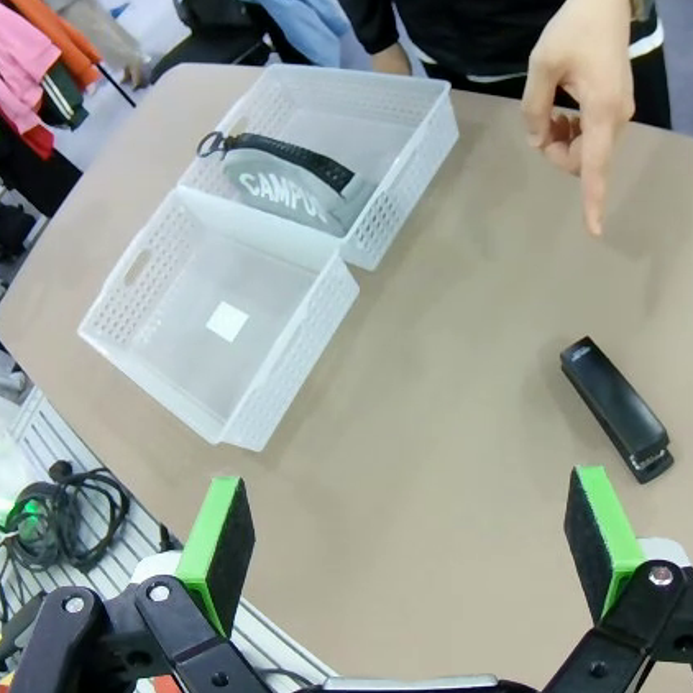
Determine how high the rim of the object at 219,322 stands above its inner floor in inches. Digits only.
2.8

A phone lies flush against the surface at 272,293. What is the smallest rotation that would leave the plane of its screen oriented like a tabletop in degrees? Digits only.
1

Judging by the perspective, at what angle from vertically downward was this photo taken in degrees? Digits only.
36

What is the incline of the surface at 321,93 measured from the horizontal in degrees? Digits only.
79

